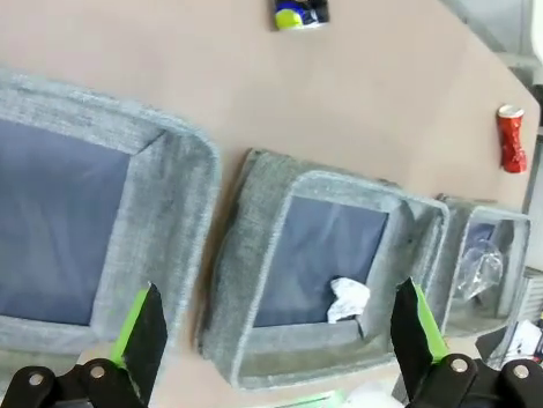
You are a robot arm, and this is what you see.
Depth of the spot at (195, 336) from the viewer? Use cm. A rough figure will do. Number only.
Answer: 42
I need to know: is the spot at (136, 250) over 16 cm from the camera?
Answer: Yes.
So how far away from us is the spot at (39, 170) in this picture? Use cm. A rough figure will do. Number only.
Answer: 29
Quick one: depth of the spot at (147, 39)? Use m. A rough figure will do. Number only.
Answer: 0.32
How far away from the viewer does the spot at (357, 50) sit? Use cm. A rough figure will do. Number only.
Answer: 46
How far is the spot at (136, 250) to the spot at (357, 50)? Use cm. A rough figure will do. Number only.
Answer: 33
